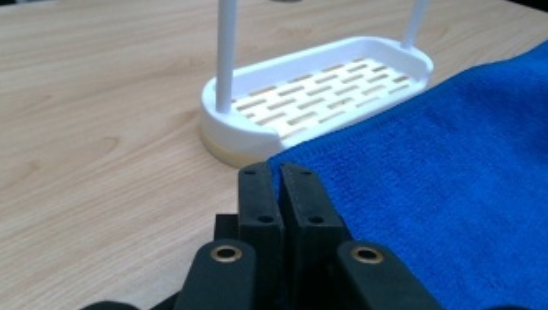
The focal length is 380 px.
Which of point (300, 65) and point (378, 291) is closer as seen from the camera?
point (378, 291)

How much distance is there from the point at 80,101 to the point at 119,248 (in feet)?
0.390

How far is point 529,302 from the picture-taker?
0.137 m

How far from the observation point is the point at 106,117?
0.217m

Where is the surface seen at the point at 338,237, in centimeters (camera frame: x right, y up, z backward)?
(1.3, -1.7, -7.9)

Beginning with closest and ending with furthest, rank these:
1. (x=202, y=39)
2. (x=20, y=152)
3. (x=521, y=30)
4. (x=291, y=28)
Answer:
1. (x=20, y=152)
2. (x=202, y=39)
3. (x=291, y=28)
4. (x=521, y=30)

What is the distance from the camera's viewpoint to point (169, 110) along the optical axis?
0.755ft

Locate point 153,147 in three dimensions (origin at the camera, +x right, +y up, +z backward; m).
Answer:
(-0.065, 0.004, -0.201)

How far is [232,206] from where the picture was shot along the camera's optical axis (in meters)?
0.176

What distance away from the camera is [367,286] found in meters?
0.063

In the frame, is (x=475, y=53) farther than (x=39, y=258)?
Yes

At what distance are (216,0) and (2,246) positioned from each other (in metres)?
0.325

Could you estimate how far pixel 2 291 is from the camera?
127 mm

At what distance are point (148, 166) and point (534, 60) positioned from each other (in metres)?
0.228

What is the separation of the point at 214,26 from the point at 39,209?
9.27 inches

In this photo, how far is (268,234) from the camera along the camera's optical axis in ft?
0.259

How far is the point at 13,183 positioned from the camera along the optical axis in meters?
0.167

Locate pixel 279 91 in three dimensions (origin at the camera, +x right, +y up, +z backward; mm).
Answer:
(3, 40, -241)

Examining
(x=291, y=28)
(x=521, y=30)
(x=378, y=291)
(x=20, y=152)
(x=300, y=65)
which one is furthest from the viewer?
(x=521, y=30)

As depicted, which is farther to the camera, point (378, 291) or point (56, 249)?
point (56, 249)

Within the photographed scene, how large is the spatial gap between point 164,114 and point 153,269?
0.359 ft

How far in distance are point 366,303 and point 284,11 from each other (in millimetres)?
372

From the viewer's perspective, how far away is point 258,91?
0.238m
